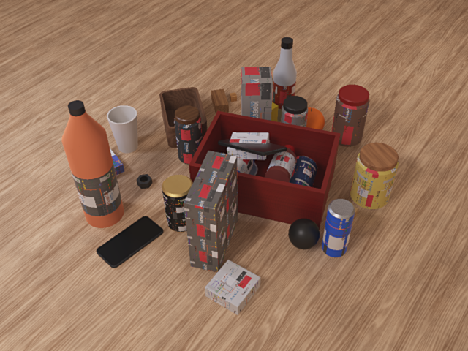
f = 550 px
Question: At what distance from the camera does the can at column 338, row 227 appear?
A. 55 cm
B. 109 cm
Answer: B.

Question: What distance separates the bottle at column 92, row 167 from the camera?
A. 72 cm
B. 252 cm
C. 109 cm
D. 166 cm
Answer: C.

Question: How far apart are the bottle at column 92, row 167 and the can at column 338, row 227 in real space, point to point?
A. 25 cm
B. 51 cm
C. 12 cm
D. 102 cm
Answer: B.

Question: What's the depth to the box at column 212, row 210?
A. 68 cm
B. 100 cm
C. 148 cm
Answer: B.

Question: What distance is the spot at column 265, row 189 from the camera at?
A. 330 cm
B. 197 cm
C. 117 cm
D. 555 cm
Answer: C.

